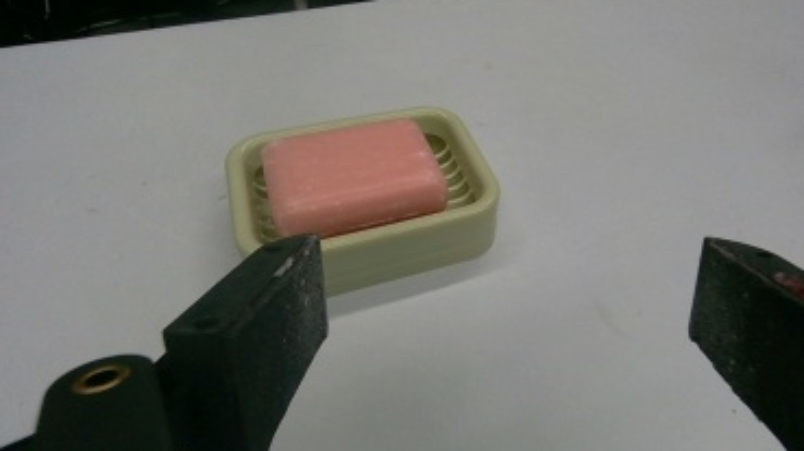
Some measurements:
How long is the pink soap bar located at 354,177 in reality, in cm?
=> Looks like 7.5 centimeters.
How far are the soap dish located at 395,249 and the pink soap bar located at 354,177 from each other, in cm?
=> About 3.7 centimeters apart.
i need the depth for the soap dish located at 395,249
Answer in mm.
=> 213 millimeters or so.
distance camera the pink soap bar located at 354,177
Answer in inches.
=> Maybe 8.2 inches.
